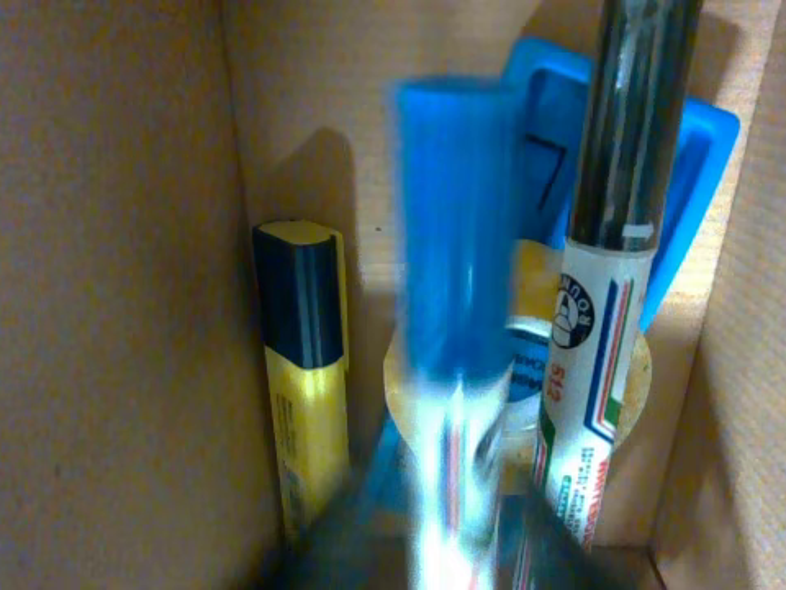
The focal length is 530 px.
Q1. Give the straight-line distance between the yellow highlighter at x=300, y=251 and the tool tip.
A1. 6.6cm

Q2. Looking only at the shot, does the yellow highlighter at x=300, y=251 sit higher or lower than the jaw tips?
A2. higher

